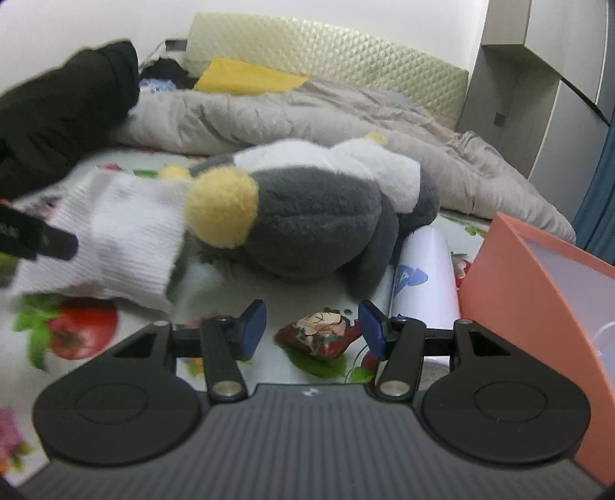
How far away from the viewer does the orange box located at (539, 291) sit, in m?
0.121 m.
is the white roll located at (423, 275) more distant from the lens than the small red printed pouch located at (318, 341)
Yes.
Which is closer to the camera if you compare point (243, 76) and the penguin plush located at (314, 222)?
The penguin plush located at (314, 222).
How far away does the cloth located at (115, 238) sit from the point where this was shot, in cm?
18.0 cm.
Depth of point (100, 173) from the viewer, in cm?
18.3 cm.
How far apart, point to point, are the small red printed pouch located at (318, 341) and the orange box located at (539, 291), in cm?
14.2 cm.
